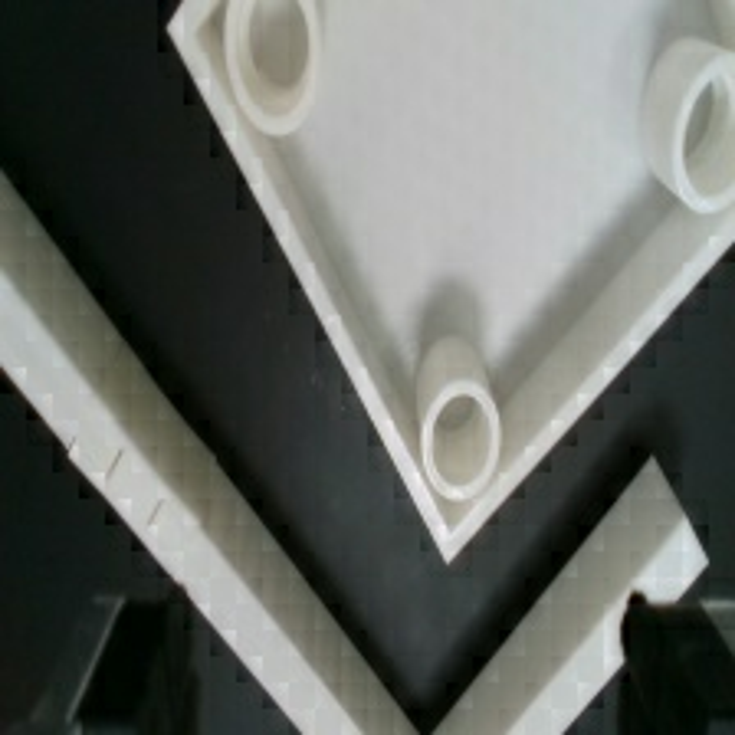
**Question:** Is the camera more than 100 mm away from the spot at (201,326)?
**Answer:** yes

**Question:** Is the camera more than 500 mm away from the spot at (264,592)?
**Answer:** no

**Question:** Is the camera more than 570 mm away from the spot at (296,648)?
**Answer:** no

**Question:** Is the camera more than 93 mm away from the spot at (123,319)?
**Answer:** yes

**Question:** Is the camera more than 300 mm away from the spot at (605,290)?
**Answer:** no

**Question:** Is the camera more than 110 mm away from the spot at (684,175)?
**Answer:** yes

